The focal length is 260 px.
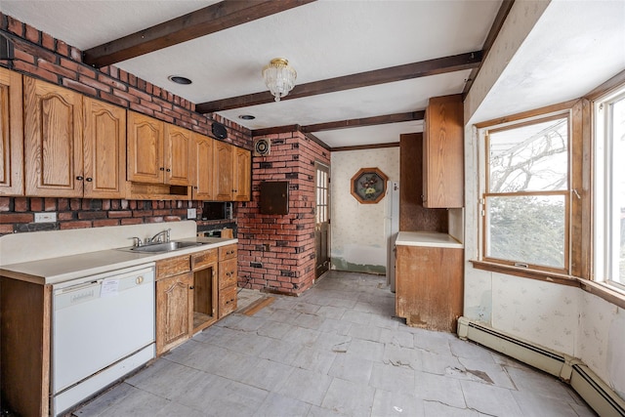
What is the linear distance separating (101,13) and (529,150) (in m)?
3.20

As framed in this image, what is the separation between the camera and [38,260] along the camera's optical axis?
1.82 meters

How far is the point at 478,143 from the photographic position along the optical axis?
2498 millimetres

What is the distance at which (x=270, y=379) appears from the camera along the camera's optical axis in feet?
6.22

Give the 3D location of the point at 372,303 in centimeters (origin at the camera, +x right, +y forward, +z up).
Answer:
(78, 337, -123)

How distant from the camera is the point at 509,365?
2074 mm

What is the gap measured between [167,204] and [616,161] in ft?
12.4

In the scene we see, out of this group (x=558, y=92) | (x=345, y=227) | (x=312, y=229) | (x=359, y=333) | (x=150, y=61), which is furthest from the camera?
(x=345, y=227)

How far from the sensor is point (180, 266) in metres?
2.29

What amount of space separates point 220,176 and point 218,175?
41mm

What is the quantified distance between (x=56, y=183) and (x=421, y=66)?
2741mm

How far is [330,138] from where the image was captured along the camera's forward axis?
434 cm

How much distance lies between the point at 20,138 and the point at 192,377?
193cm

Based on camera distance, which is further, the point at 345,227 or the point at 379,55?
the point at 345,227

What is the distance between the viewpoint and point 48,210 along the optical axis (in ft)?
6.24

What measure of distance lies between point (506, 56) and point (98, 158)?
2793mm

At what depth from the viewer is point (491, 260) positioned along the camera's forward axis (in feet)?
7.82

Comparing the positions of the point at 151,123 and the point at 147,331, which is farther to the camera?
the point at 151,123

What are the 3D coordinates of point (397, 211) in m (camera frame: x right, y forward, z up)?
(1.28, 3.89, -0.04)

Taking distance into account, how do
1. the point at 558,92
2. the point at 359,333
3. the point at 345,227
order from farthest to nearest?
the point at 345,227, the point at 359,333, the point at 558,92

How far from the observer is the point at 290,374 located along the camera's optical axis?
1954mm

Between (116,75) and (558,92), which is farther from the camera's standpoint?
(116,75)

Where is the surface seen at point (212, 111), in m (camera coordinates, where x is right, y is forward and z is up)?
(-1.13, 2.92, 1.09)
